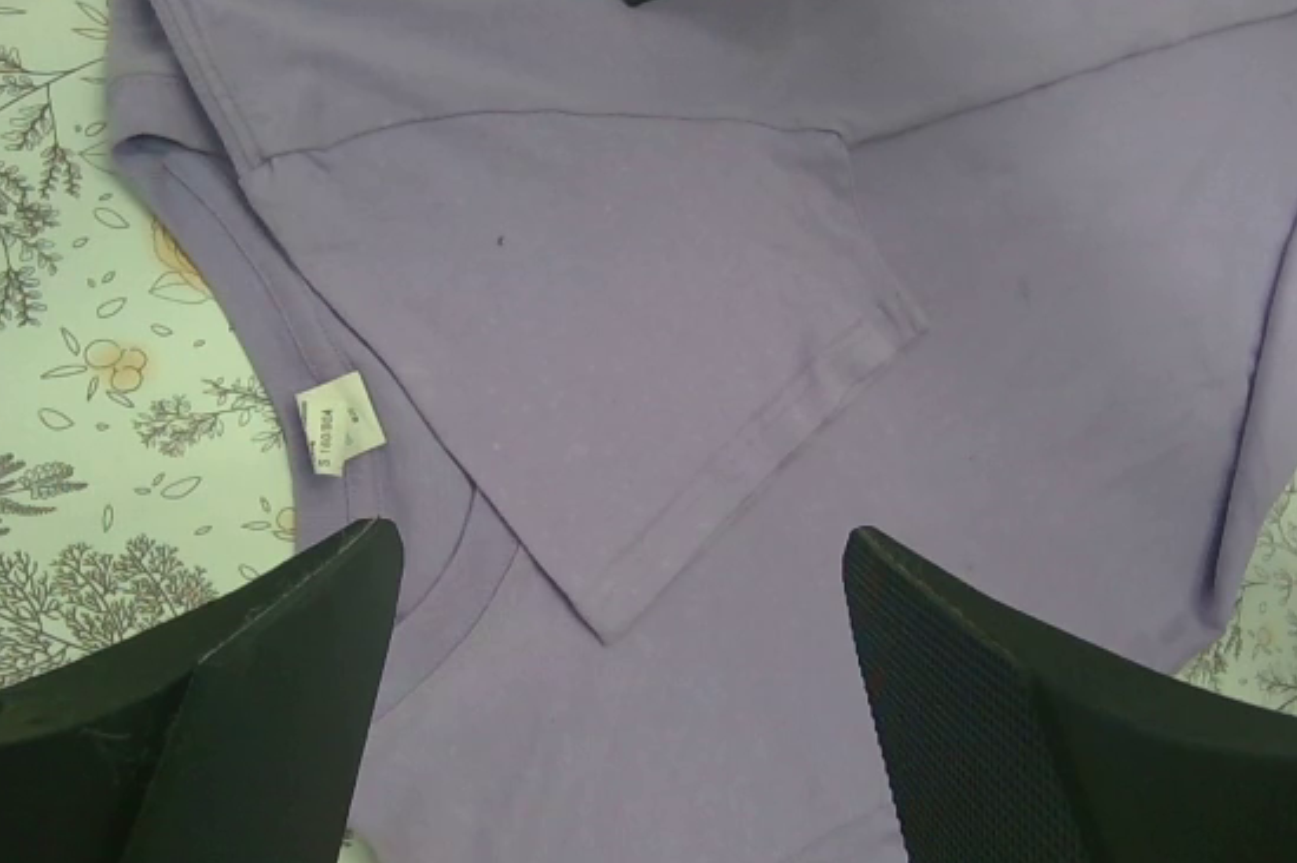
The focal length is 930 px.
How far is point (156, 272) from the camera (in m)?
0.28
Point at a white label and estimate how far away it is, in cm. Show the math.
Pixel: (340, 420)
Endpoints: (323, 386), (350, 456)
Apparent size = sqrt((350 - 323)^2 + (456 - 386)^2) = 75 px
Actual size ≈ 2.4 cm
Distance from the camera = focal length * actual size / apparent size = 930 * 2.4 / 75 = 29.8 cm
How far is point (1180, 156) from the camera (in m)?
0.48
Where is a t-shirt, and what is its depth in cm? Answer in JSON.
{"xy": [968, 234], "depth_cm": 40.9}
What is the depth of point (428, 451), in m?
0.30
